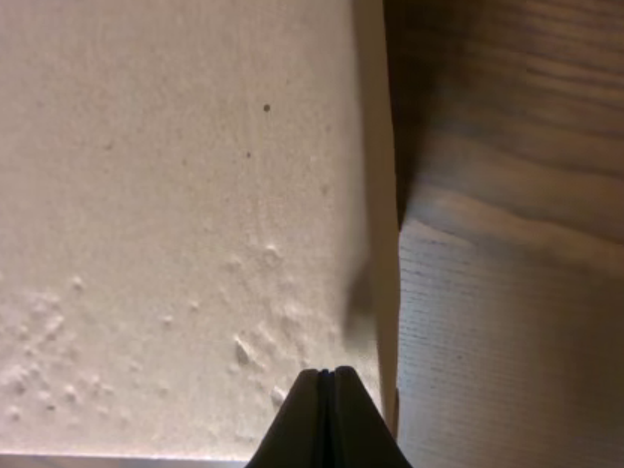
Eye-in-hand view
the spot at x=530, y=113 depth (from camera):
20.2 cm
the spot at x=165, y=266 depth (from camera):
11.6 cm
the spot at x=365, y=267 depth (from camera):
11.0 cm
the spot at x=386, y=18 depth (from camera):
19.7 cm
